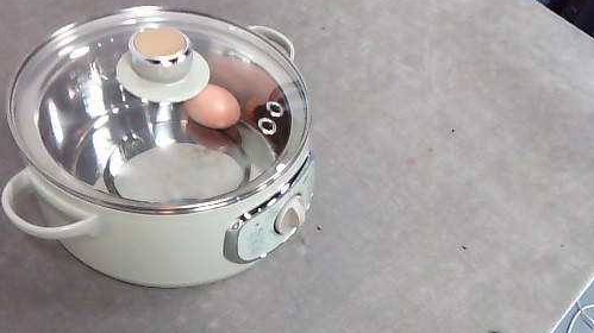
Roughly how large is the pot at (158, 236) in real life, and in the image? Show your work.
Real size ≈ 26.7 cm
Edges: (151, 285), (170, 9)
Size in the image = √((170 − 151)² + (285 − 9)²) = 277 px
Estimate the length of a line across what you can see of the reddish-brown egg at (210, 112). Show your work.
Real size ≈ 4.6 cm
Edges: (197, 123), (234, 95)
Size in the image = √((234 − 197)² + (123 − 95)²) = 46 px
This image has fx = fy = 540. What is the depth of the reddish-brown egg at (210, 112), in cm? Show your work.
Depth = focal length × real size ÷ size in the image = 540 × 4.6 ÷ 46 = 54.0 cm
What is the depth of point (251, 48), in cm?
52.4
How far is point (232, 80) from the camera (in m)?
0.53
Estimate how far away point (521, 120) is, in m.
0.74
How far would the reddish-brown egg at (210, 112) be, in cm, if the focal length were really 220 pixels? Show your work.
Depth = focal length × real size ÷ size in the image = 220 × 4.6 ÷ 46 = 22.0 cm
